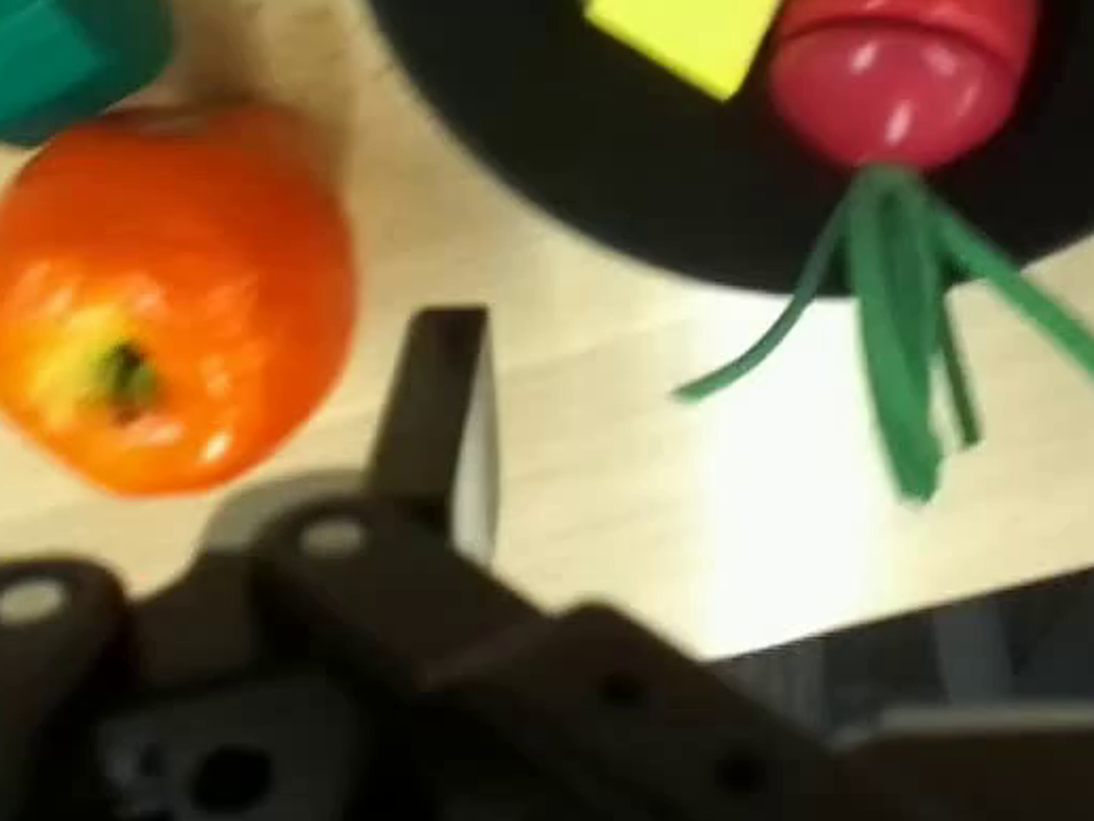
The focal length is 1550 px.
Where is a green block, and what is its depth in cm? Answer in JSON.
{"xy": [32, 30], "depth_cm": 29.7}
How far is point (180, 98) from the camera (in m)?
0.365
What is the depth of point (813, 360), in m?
0.402
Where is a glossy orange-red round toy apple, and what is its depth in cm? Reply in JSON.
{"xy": [166, 278], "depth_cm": 29.0}
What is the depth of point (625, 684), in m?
0.088
